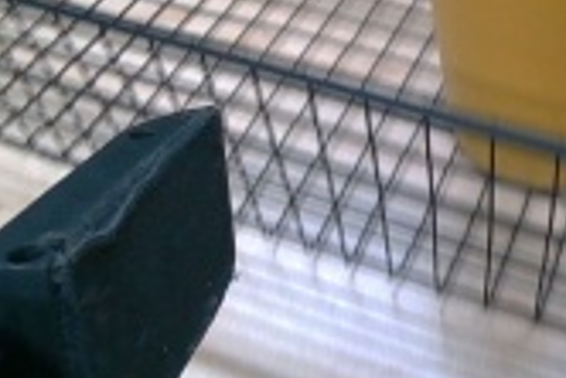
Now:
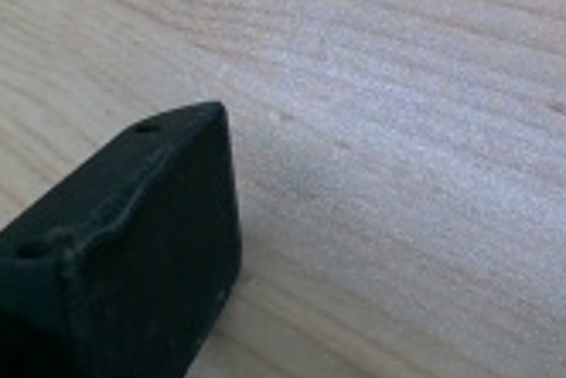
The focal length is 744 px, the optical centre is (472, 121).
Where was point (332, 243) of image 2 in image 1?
out of view
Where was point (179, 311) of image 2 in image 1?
on the gripper
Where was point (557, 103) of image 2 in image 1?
out of view
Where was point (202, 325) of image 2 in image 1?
on the gripper
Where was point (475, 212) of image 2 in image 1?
out of view
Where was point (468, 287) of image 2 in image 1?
out of view
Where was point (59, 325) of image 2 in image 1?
on the gripper
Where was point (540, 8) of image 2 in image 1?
out of view
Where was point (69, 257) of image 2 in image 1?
on the gripper
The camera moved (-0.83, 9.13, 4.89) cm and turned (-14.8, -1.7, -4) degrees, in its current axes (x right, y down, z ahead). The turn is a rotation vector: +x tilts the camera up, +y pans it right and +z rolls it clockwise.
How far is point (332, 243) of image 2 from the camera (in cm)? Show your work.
In image 1: out of view, so can't triangulate
Estimated depth: about 10.2 cm
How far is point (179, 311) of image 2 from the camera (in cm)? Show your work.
In image 1: it moves with the camera, so can't triangulate
Estimated depth: about 7.2 cm
